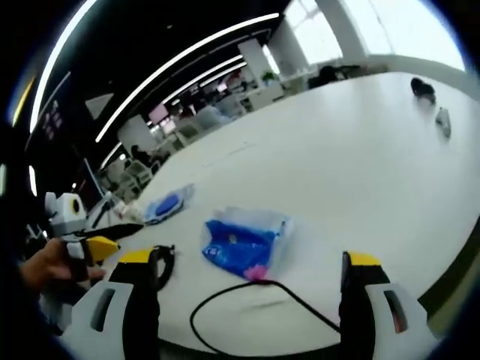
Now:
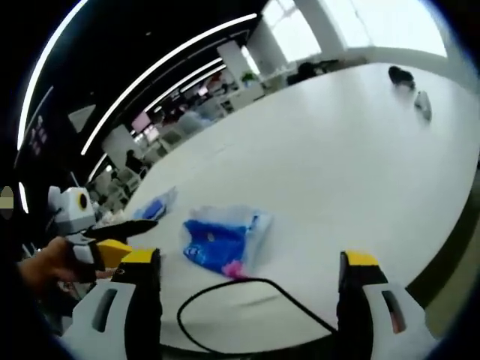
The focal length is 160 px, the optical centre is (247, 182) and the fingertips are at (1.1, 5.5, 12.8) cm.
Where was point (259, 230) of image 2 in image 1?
[286, 236]
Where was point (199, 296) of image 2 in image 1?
[214, 298]
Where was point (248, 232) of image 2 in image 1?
[276, 238]
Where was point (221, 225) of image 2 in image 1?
[246, 228]
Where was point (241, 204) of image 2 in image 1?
[266, 208]
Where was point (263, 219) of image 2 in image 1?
[290, 225]
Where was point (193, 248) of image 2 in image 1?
[212, 248]
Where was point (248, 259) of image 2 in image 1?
[273, 264]
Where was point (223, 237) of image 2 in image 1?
[246, 240]
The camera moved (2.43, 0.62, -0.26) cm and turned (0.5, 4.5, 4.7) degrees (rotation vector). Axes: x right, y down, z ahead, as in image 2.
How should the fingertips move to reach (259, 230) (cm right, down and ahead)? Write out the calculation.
Match in image 1: (286, 236)
Lens distortion: too large to triangulate
Estimated depth ≈ 20.0 cm
Right of the camera ≈ 1.6 cm
Down from the camera ≈ 6.2 cm
From the fingertips = (right, down, depth) - fingertips = (1.6, 6.2, 20.0) - (1.1, 5.5, 12.8) = (0.5, 0.7, 7.2) cm
Between the fingers? no
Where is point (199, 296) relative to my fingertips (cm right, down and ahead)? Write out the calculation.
Match in image 1: (214, 298)
Lens distortion: too large to triangulate
Estimated depth ≈ 17.9 cm
Right of the camera ≈ -6.9 cm
Down from the camera ≈ 16.4 cm
From the fingertips = (right, down, depth) - fingertips = (-6.9, 16.4, 17.9) - (1.1, 5.5, 12.8) = (-8.0, 10.9, 5.1) cm
Between the fingers? no
